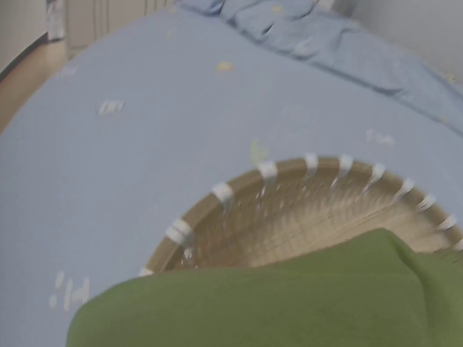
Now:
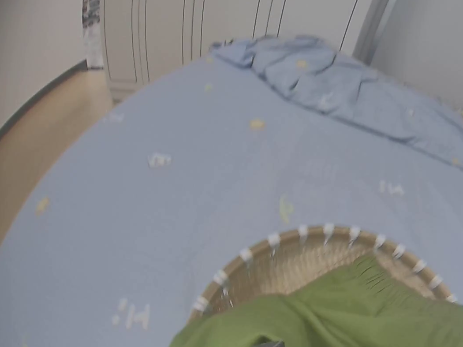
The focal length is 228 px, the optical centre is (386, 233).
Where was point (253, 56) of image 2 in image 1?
[222, 3]
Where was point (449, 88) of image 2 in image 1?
[430, 52]
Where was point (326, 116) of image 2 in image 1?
[303, 62]
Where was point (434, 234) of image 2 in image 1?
[429, 190]
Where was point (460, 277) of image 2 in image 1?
hidden
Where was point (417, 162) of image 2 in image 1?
[404, 115]
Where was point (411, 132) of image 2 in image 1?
[397, 84]
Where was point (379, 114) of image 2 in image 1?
[363, 63]
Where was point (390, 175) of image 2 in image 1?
[377, 125]
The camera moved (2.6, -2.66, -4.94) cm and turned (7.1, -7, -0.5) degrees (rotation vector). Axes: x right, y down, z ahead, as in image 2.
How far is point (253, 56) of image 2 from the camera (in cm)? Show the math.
Match in image 1: (222, 3)
Lens distortion: too large to triangulate
Depth ≈ 51.1 cm
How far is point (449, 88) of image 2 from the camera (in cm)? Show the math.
Match in image 1: (430, 52)
Lens distortion: too large to triangulate
Depth ≈ 136.2 cm
